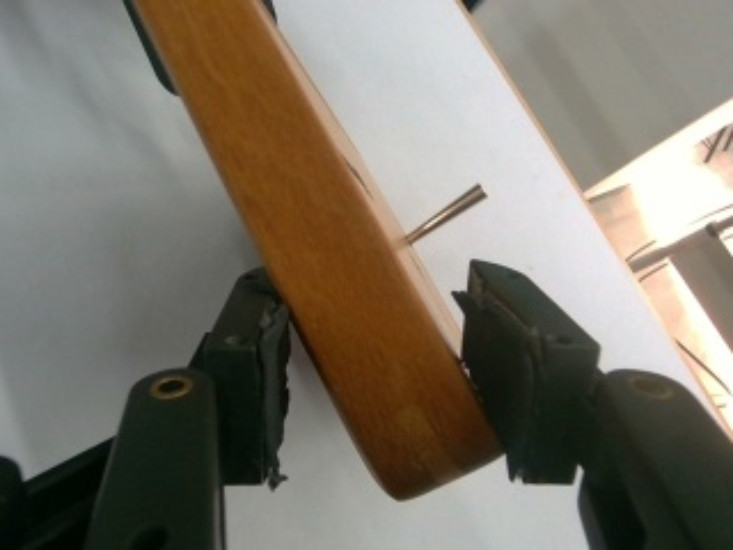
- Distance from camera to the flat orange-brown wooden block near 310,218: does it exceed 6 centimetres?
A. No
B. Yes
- B
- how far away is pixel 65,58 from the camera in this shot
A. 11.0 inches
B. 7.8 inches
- B
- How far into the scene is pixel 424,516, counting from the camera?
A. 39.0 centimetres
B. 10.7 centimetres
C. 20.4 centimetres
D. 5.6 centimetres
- C
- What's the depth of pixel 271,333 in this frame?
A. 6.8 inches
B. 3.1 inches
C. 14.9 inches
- B
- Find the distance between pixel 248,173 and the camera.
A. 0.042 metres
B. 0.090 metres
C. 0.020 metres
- B
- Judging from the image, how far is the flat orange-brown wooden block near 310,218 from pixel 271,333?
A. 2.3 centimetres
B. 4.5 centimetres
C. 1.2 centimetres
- A
